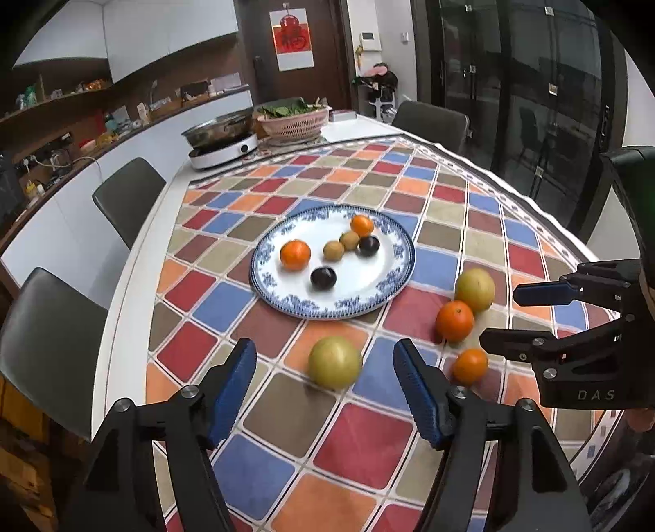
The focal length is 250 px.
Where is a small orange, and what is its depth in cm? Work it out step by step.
Location: (294, 253)
Endpoints: (279, 255), (310, 255)
Apparent size = 310 - 279 = 31 px
Physical size ≈ 3.9 cm
Depth = focal length * physical size / apparent size = 250 * 3.9 / 31 = 31.5 cm
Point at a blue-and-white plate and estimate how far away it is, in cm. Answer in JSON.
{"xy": [367, 283], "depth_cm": 29.8}
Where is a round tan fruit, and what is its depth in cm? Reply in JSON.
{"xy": [474, 287], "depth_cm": 22.8}
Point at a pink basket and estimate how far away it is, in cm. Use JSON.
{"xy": [299, 128], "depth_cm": 68.5}
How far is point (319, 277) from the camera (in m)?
0.28
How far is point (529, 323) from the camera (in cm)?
22.7
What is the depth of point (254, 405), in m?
0.21
